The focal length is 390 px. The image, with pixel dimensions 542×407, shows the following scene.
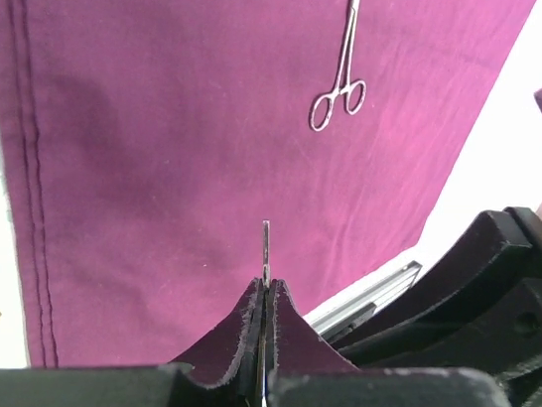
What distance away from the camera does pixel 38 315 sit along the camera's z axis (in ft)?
0.66

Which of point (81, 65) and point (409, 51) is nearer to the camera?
point (81, 65)

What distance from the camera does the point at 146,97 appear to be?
18.3cm

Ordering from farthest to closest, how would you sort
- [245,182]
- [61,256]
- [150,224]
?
[245,182] → [150,224] → [61,256]

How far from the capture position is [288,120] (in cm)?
26.6

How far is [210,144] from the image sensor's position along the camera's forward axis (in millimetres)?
226

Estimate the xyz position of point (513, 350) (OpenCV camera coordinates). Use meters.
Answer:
(0.071, 0.043, 0.108)

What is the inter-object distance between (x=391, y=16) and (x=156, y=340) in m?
0.30

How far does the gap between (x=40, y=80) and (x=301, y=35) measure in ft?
0.48

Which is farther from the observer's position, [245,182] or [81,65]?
[245,182]

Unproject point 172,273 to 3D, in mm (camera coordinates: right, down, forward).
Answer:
(-64, 46, 255)

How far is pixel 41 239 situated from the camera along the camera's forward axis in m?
0.18

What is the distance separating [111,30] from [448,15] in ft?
1.04

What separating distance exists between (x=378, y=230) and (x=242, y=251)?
263 millimetres

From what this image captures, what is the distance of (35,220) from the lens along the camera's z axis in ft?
0.57

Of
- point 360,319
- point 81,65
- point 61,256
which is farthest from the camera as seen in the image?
point 360,319

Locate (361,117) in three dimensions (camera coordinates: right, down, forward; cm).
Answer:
(7.9, -7.4, 33.4)

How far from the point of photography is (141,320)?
0.837 feet

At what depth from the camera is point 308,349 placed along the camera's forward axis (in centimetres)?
8.0

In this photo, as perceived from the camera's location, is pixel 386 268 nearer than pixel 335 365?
No

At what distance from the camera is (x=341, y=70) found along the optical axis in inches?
11.09

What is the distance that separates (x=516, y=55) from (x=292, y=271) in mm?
490

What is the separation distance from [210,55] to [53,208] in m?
0.10
